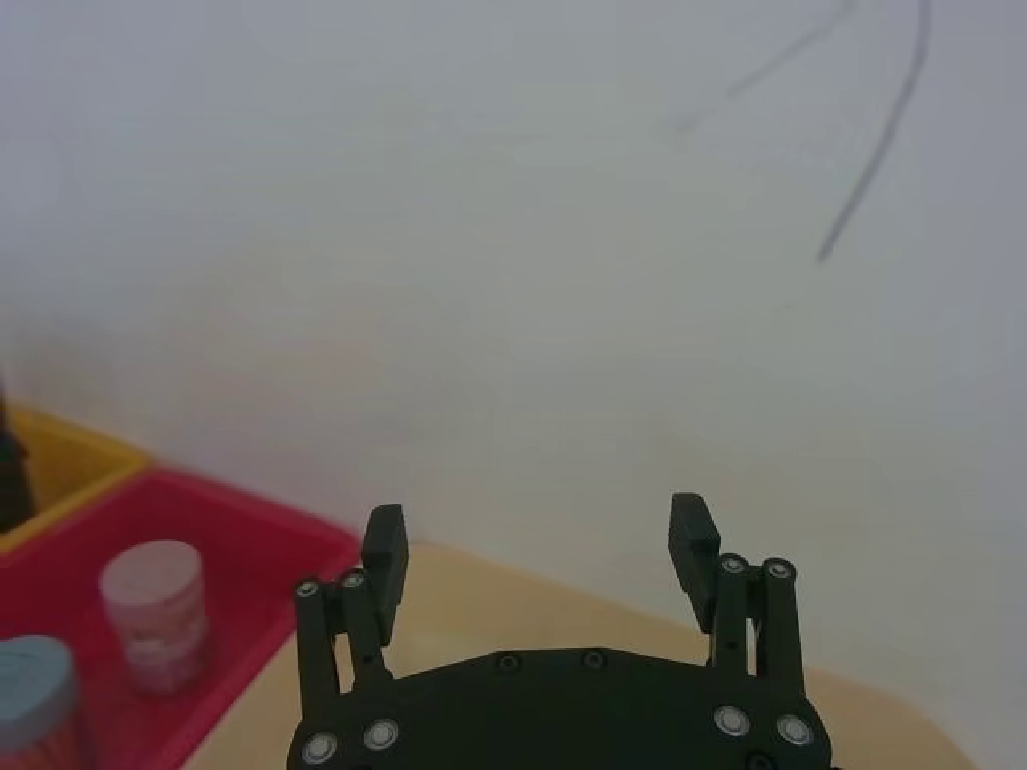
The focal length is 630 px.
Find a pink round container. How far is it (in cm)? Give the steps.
Position in the image: (151, 584)
Opposite edges: (148, 543), (160, 693)
Size in pixels = √((160 − 148)² + (693 − 543)²) = 150 px
True size ≈ 8.8 cm
Distance = focal length × true size / size in pixels = 630 × 8.8 / 150 = 37.0 cm
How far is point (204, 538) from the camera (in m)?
0.438
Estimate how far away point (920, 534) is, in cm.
30.3
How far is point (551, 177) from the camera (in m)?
0.289
